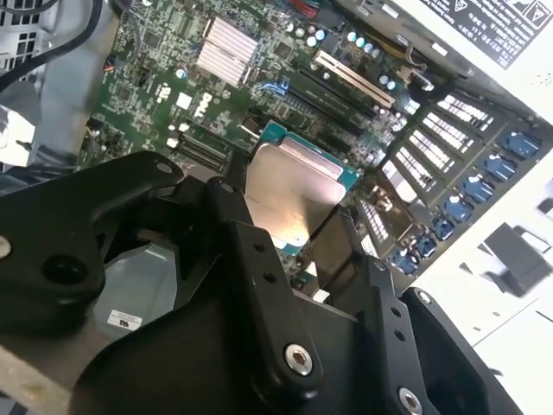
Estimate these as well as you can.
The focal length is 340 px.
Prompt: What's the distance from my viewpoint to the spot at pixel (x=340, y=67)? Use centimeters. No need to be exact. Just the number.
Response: 31

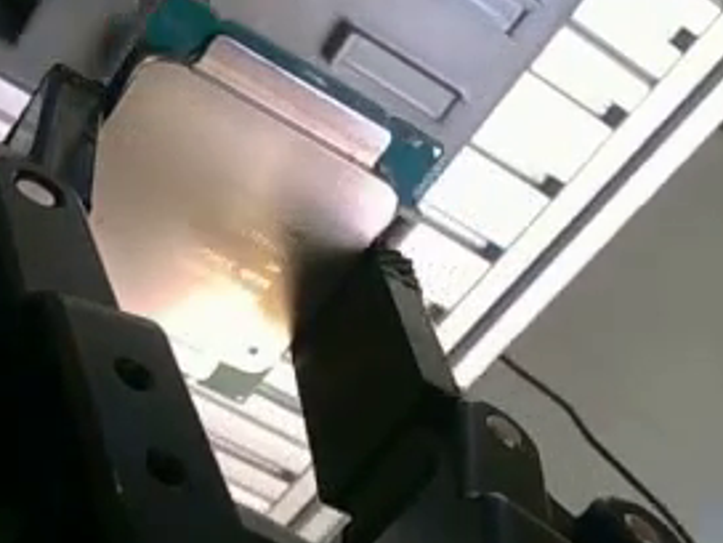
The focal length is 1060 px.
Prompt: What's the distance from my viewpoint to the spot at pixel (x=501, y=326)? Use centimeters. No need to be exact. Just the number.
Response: 52

